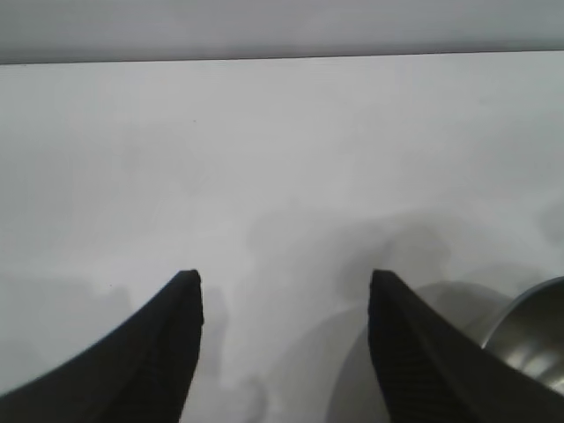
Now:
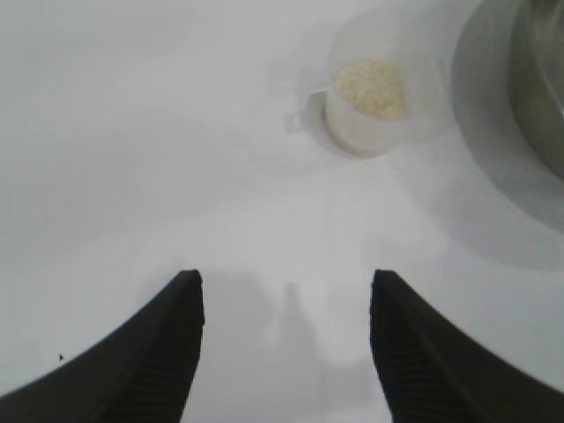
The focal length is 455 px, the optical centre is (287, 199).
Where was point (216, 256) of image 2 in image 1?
out of view
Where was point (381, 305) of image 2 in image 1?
on the gripper
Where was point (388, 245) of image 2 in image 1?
out of view
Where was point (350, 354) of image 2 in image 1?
out of view
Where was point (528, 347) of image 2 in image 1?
out of view
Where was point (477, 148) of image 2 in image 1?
out of view
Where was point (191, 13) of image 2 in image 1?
out of view
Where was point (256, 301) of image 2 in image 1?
out of view
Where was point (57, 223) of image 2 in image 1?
out of view
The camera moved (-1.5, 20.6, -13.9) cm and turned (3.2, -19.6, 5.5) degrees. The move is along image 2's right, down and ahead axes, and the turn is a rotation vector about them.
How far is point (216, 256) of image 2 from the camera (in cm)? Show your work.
Match in image 1: out of view, so can't triangulate
Depth by eye ≈ 29.0 cm
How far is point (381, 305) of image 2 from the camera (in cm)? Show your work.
Match in image 1: it moves with the camera, so can't triangulate
Depth by eye ≈ 11.2 cm
